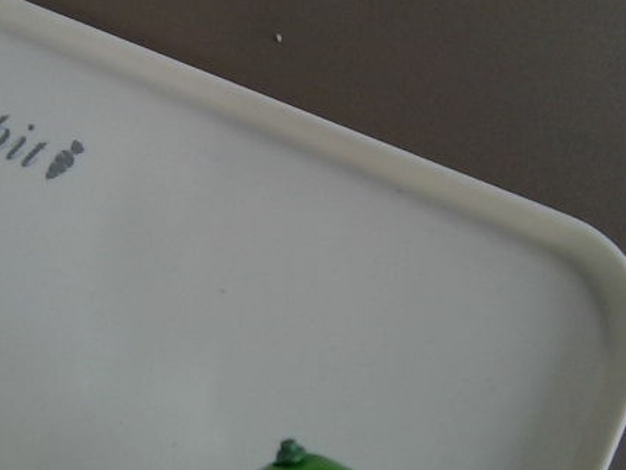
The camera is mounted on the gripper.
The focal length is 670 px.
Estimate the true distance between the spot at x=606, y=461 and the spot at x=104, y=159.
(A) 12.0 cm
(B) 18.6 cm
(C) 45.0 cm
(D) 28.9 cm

(B) 18.6 cm

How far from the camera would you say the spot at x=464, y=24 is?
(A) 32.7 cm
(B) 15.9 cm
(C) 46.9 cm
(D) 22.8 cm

(D) 22.8 cm

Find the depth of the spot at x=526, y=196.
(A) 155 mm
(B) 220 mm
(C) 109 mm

(B) 220 mm

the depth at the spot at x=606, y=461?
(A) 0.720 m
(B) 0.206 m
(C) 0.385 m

(B) 0.206 m

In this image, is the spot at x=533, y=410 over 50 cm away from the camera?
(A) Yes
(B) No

(B) No

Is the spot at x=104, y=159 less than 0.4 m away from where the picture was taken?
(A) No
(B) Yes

(B) Yes

